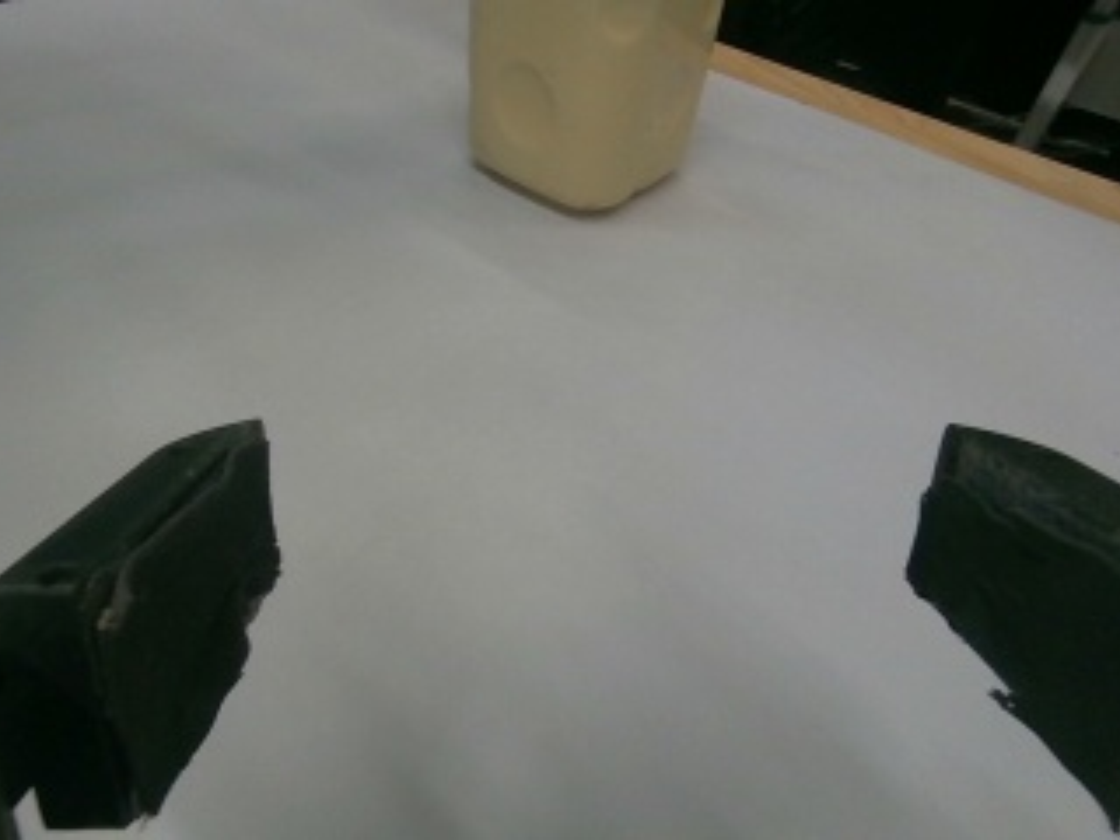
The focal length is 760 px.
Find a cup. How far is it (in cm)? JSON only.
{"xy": [589, 96], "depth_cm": 28.1}
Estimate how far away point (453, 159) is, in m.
0.352
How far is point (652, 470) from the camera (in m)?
0.228
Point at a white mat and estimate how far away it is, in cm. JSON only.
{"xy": [565, 456], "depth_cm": 23.0}
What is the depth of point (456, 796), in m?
0.162
